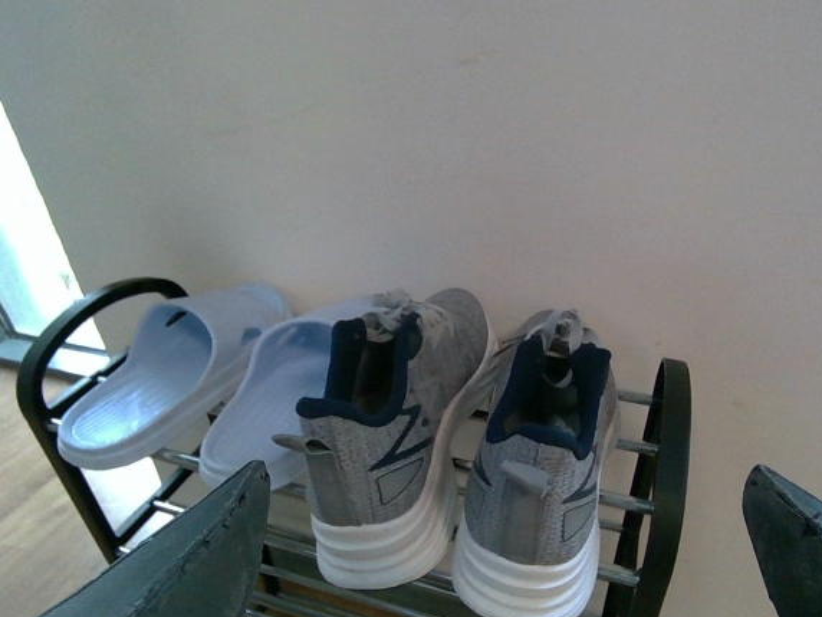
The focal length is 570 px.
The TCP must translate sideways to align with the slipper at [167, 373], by 25.1 centimeters left.
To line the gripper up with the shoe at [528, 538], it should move 2.5 centimeters right and 14.9 centimeters down.
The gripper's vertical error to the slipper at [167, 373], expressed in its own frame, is 18.1 centimeters down.
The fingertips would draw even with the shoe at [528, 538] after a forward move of 12.1 centimeters.
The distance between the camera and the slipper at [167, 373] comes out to 47.0 centimeters.
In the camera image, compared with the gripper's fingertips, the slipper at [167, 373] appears higher.
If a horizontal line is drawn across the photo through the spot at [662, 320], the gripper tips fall below it.
